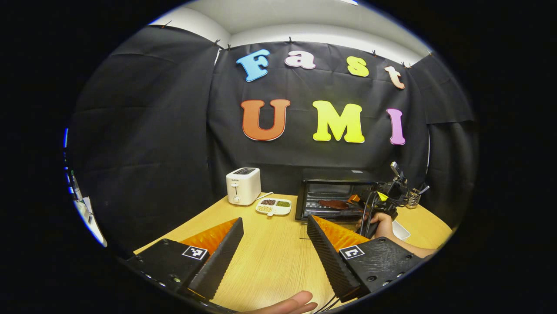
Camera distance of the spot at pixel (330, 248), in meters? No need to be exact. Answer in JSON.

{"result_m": 0.08}

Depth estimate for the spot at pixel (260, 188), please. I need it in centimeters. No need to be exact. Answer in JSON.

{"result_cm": 74}

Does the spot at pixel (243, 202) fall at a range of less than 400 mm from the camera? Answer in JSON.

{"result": false}

